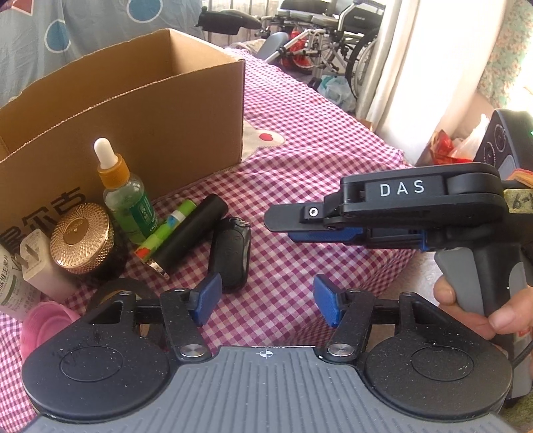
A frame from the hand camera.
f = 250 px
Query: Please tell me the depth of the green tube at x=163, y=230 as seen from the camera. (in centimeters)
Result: approximately 17.7 cm
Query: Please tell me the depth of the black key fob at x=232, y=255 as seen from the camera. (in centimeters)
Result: approximately 16.9 cm
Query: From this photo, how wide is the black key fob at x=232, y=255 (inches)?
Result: approximately 1.1 in
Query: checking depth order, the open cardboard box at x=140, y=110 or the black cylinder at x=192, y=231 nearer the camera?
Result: the open cardboard box
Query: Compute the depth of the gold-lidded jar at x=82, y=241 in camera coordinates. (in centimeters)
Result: approximately 13.3 cm
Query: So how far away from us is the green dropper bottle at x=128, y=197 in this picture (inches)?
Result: approximately 5.8 in
